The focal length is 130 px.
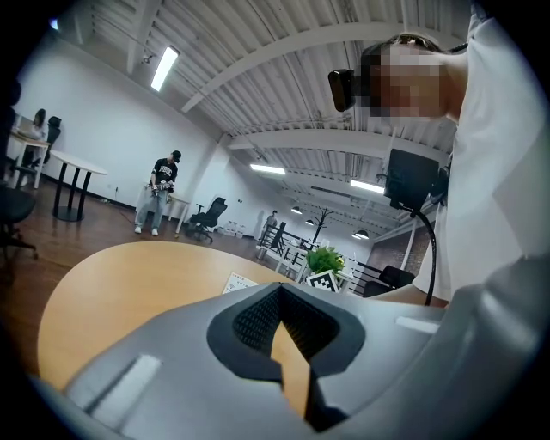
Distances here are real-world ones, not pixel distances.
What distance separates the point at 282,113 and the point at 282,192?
329.7cm

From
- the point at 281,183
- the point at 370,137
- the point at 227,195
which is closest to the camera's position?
the point at 370,137

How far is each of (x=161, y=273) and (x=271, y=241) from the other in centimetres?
455.6

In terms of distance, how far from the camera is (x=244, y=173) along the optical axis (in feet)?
15.282

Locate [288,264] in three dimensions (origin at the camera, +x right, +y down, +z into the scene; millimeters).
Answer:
(323, 1349, 3736)

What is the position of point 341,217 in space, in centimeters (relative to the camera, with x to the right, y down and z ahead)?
(254.2, -4.9, 484.0)

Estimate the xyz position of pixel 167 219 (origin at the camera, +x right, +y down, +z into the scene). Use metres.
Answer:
(-2.942, 0.013, 2.854)

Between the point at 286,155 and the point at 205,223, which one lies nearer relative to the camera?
the point at 205,223

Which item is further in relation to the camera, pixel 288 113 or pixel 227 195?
pixel 227 195

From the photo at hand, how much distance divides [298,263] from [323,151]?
10.713ft

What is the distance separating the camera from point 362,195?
10.668 ft

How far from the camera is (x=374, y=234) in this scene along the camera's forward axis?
14.570 feet

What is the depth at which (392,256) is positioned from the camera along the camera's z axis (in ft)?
11.411

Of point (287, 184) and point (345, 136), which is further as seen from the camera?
point (287, 184)

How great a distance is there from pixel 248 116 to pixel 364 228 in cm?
542.1

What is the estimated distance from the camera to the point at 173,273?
15.21 inches

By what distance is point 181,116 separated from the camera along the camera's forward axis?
90.77 inches

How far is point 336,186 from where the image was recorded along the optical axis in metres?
3.638

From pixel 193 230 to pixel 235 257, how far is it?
9.699 ft

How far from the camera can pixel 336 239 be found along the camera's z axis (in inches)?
189.09

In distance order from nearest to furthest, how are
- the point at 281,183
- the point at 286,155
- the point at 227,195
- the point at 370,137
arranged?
1. the point at 370,137
2. the point at 286,155
3. the point at 227,195
4. the point at 281,183

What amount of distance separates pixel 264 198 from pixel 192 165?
3.091 metres

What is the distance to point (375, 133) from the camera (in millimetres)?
1595
